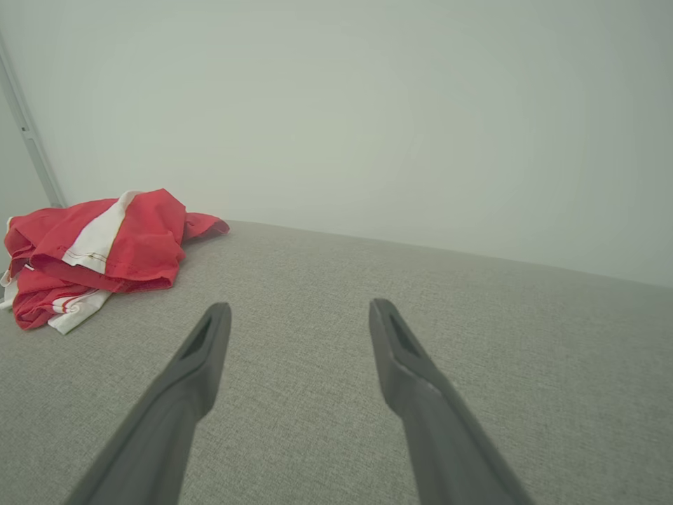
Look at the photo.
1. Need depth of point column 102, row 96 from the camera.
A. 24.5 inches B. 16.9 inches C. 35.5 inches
C.
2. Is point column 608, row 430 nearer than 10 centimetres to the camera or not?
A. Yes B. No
B.
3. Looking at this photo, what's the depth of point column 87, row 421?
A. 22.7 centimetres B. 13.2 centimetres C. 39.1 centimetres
A.
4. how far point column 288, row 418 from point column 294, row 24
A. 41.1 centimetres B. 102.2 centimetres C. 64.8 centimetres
C.
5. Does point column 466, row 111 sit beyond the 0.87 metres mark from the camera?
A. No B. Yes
A.
